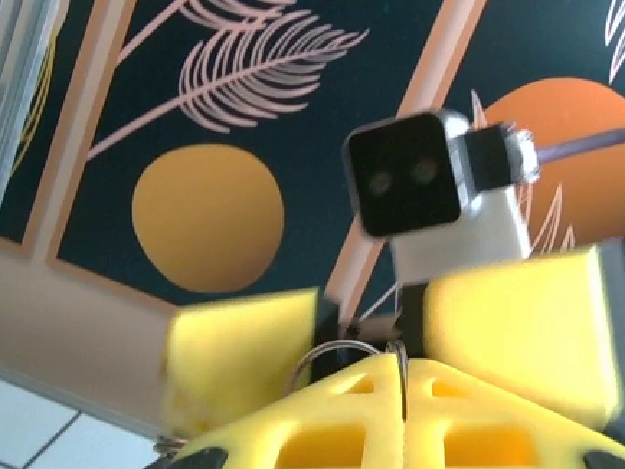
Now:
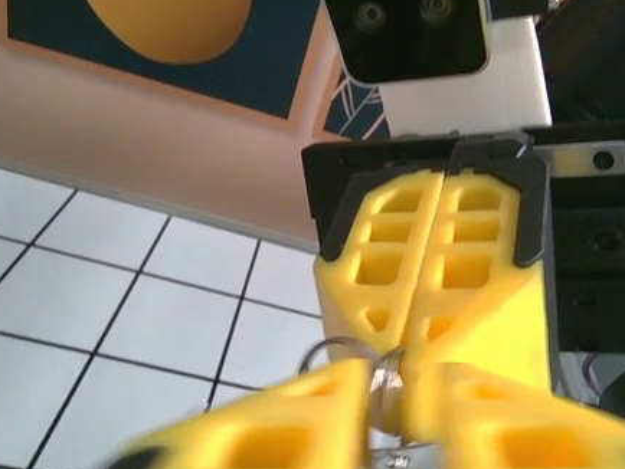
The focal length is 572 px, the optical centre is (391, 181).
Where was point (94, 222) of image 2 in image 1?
[89, 449]
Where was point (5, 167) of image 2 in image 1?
[16, 383]
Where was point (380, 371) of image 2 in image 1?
moved
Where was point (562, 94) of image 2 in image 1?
hidden
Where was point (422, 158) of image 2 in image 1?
moved
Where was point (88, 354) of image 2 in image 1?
out of view
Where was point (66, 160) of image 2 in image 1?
[76, 378]
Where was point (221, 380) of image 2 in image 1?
out of view
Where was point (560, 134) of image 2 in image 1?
hidden
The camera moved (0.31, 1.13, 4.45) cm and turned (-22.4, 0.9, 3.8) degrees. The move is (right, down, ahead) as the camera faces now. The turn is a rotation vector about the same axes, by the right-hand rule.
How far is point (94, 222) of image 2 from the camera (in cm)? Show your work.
Match in image 1: (89, 449)
Lens distortion: small
Corrected for the turn = (89, 449) rotated by (22.4, -0.9, -3.8) degrees = (118, 226)
Disparity in x = 118 - 94 = 24 px
Pixels from centre = 118 - 391 = -273 px
Depth = (focal length * move right - pixels from centre * move ahead) / disparity = (572 * 0.31 - (-273) * 4.45) / 24 = (177.32 - (-1214.85)) / 24 = 1392.17 / 24 = 58.0 cm
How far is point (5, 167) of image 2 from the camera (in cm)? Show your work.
Match in image 1: (16, 383)
Lens distortion: small
Corrected for the turn = (16, 383) rotated by (22.4, -0.9, -3.8) degrees = (34, 175)
Disparity in x = 34 - 5 = 29 px
Pixels from centre = 34 - 391 = -357 px
Depth = (focal length * move right - pixels from centre * move ahead) / disparity = (572 * 0.31 - (-357) * 4.45) / 29 = (177.32 - (-1588.65)) / 29 = 1765.97 / 29 = 60.9 cm
